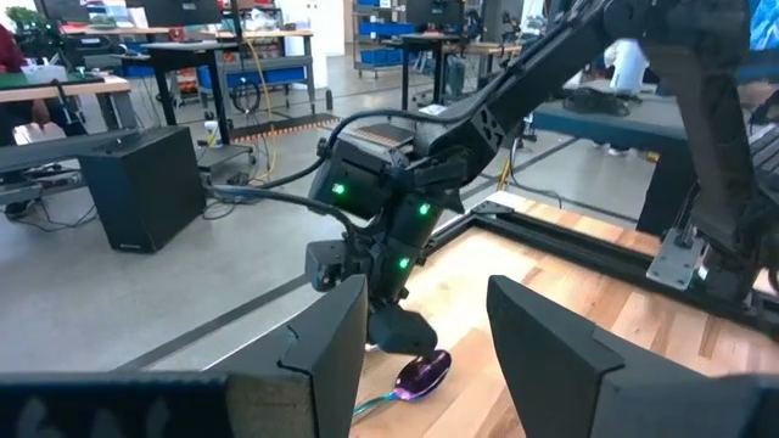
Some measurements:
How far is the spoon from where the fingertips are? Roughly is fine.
32 centimetres
